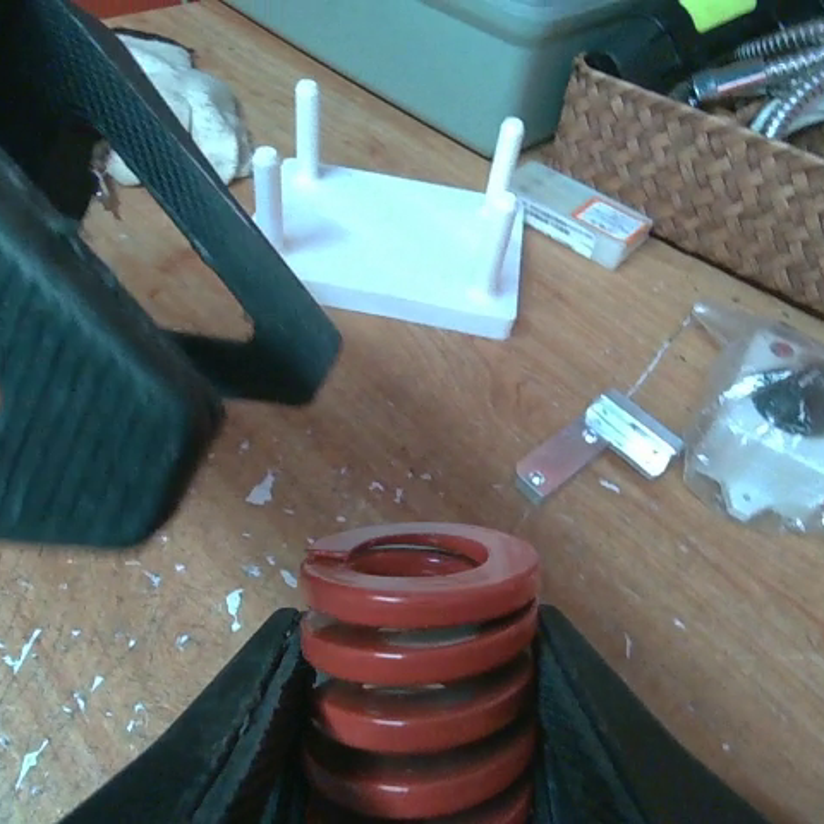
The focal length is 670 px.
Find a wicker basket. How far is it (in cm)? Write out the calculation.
Position in the image: (764, 172)
Edge pixels: (732, 273), (785, 145)
Size in pixels = sqrt((785 - 732)^2 + (273 - 145)^2) = 139 px
Physical size ≈ 8.0 cm
Distance from the camera = focal length * physical size / size in pixels = 670 * 8.0 / 139 = 38.6 cm
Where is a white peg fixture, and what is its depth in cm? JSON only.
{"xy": [404, 249], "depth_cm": 38.6}
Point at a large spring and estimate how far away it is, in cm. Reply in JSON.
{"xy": [421, 653], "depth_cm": 6.7}
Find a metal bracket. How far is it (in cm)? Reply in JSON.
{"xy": [603, 443], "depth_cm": 31.9}
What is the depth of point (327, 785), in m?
0.074
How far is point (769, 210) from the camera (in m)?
0.389
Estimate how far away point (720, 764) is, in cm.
23.8
